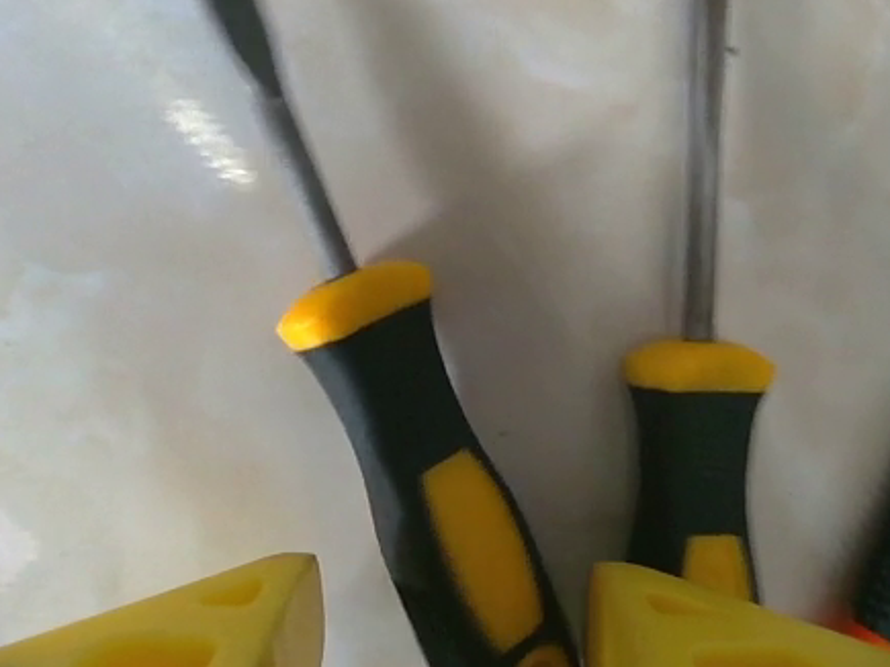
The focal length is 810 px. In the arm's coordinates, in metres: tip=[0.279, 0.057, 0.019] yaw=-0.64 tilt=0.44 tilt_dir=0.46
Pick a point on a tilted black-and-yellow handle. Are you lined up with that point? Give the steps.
Tilted black-and-yellow handle: at (453, 545)
Going straight down, the gripper lands at: (455, 599)
Offset right in the image: about -0.002 m
Offset up in the image: about 0.008 m
Image right, in the arm's axes = (cos(yaw), sin(yaw)) = (cos(-0.64), sin(-0.64)) = (0.802, -0.597)
Image up, in the arm's axes = (-sin(yaw), cos(yaw)) = (0.597, 0.802)
Move = offset right * image right + offset up * image up = -0.002 * (0.802, -0.597) + 0.008 * (0.597, 0.802) = (0.003, 0.008) m
Goal = tip + move = (0.279, 0.057) + (0.003, 0.008) = (0.282, 0.065) m
Distance to move = sqrt(0.003^2 + 0.008^2) = 0.009 m
Lined up (within 0.02 m)? 0.009 < 0.02, so yes
